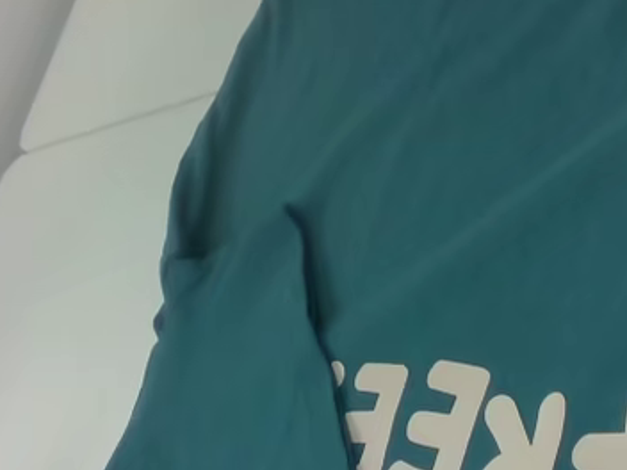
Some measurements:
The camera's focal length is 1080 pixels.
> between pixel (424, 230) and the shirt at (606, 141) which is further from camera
Pixel (424, 230).
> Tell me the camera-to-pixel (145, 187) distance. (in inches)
26.1 inches.
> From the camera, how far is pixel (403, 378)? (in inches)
15.7 inches.
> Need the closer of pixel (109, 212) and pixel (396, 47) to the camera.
Pixel (396, 47).
